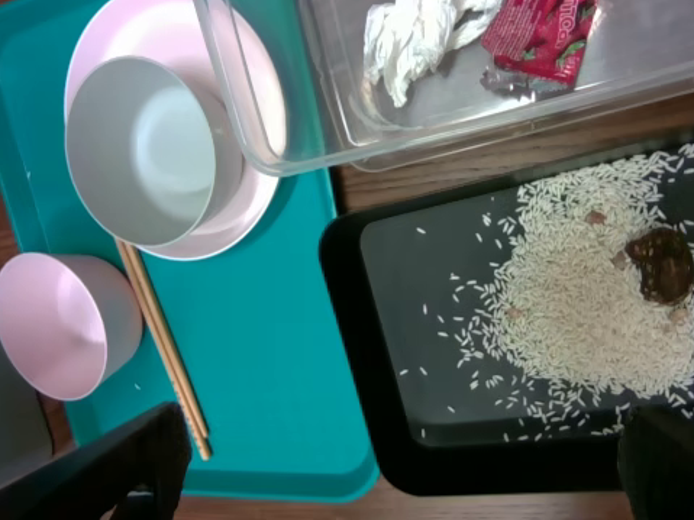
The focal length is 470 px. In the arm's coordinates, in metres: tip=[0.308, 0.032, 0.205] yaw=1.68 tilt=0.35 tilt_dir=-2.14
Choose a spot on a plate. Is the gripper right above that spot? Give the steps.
Plate: at (147, 28)
Spot straight below the gripper: (497, 246)
Offset right in the image ≈ -0.246 m
Offset up in the image ≈ 0.143 m
Image right, in the arm's axes = (cos(yaw), sin(yaw)) = (cos(1.68), sin(1.68)) = (-0.109, 0.994)
Image up, in the arm's axes = (-sin(yaw), cos(yaw)) = (-0.994, -0.109)
Move = offset right × image right + offset up × image up = -0.246 × (-0.109, 0.994) + 0.143 × (-0.994, -0.109) = (-0.115, -0.260) m
Goal = tip + move = (0.308, 0.032) + (-0.115, -0.260) = (0.193, -0.228) m
Length of the move = √((-0.115)² + (-0.260)²) = 0.284 m
Lined up (within 0.02 m)? 0.284 ≥ 0.02, so no
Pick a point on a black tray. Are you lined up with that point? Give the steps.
Black tray: at (445, 455)
Spot straight below the gripper: (497, 246)
Offset right in the image ≈ -0.030 m
Offset up in the image ≈ -0.151 m
Image right, in the arm's axes = (cos(yaw), sin(yaw)) = (cos(1.68), sin(1.68)) = (-0.109, 0.994)
Image up, in the arm's axes = (-sin(yaw), cos(yaw)) = (-0.994, -0.109)
Move = offset right × image right + offset up × image up = -0.030 × (-0.109, 0.994) + (-0.151) × (-0.994, -0.109) = (0.153, -0.013) m
Goal = tip + move = (0.308, 0.032) + (0.153, -0.013) = (0.461, 0.019) m
Length of the move = √(0.153² + (-0.013)²) = 0.154 m
Lined up (within 0.02 m)? 0.154 ≥ 0.02, so no
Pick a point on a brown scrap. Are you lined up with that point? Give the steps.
Brown scrap: at (658, 251)
Spot straight below the gripper: (497, 246)
Offset right in the image ≈ 0.086 m
Offset up in the image ≈ 0.006 m
Image right, in the arm's axes = (cos(yaw), sin(yaw)) = (cos(1.68), sin(1.68)) = (-0.109, 0.994)
Image up, in the arm's axes = (-sin(yaw), cos(yaw)) = (-0.994, -0.109)
Move = offset right × image right + offset up × image up = 0.086 × (-0.109, 0.994) + 0.006 × (-0.994, -0.109) = (-0.015, 0.085) m
Goal = tip + move = (0.308, 0.032) + (-0.015, 0.085) = (0.293, 0.117) m
Length of the move = √((-0.015)² + 0.085²) = 0.086 m
Lined up (within 0.02 m)? 0.086 ≥ 0.02, so no
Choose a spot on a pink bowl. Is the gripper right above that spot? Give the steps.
Pink bowl: at (65, 304)
Spot straight below the gripper: (497, 246)
Offset right in the image ≈ -0.368 m
Offset up in the image ≈ -0.071 m
Image right, in the arm's axes = (cos(yaw), sin(yaw)) = (cos(1.68), sin(1.68)) = (-0.109, 0.994)
Image up, in the arm's axes = (-sin(yaw), cos(yaw)) = (-0.994, -0.109)
Move = offset right × image right + offset up × image up = -0.368 × (-0.109, 0.994) + (-0.071) × (-0.994, -0.109) = (0.111, -0.358) m
Goal = tip + move = (0.308, 0.032) + (0.111, -0.358) = (0.419, -0.326) m
Length of the move = √(0.111² + (-0.358)²) = 0.375 m
Lined up (within 0.02 m)? 0.375 ≥ 0.02, so no
